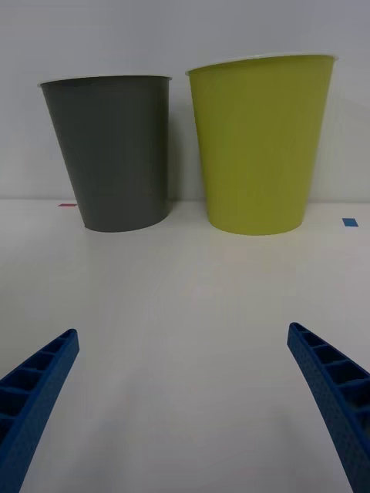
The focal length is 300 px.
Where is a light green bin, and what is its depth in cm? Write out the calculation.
Location: (258, 146)
Edge pixels: (259, 57), (280, 233)
Span in pixels = √((280 − 259)² + (233 − 57)²) = 177 px
Physical span ≈ 23.3 cm
Depth = focal length × physical span ÷ span in pixels = 300 × 23.3 ÷ 177 = 39.5 cm
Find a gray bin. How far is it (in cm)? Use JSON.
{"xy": [116, 154], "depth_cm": 44.6}
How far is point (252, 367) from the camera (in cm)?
22.7
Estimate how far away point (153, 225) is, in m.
0.525
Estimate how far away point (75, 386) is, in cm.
22.3
